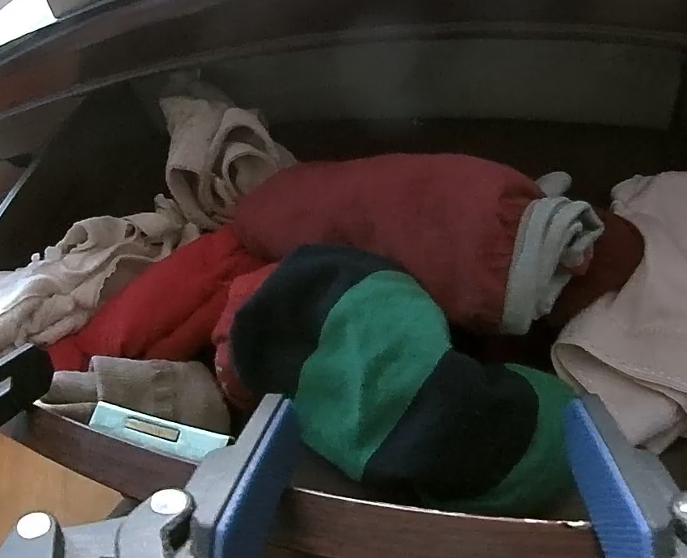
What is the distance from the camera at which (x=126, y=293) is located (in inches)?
9.00

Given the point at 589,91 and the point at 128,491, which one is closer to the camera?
the point at 128,491

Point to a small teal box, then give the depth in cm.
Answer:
(155, 429), 13.0 cm

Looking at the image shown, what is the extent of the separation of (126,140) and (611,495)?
0.361 metres

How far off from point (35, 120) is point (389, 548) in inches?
15.51

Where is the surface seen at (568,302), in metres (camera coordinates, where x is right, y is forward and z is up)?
(0.085, 0.178, -0.009)

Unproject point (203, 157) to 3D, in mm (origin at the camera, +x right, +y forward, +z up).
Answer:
(-74, 247, 62)

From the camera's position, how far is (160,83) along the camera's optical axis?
0.320 m

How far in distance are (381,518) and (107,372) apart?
0.142 metres

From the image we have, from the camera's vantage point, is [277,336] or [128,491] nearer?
[128,491]

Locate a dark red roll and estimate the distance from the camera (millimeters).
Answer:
(389, 227), 183 millimeters

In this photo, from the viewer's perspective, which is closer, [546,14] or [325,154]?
[546,14]

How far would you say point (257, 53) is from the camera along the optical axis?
225 mm

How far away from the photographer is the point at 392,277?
16.1cm

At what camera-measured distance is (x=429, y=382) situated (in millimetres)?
141

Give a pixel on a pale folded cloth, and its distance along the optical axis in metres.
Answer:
(657,316), 0.165 metres

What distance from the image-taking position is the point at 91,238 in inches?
9.31

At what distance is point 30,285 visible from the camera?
8.35 inches

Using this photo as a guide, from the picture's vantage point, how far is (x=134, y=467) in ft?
0.381
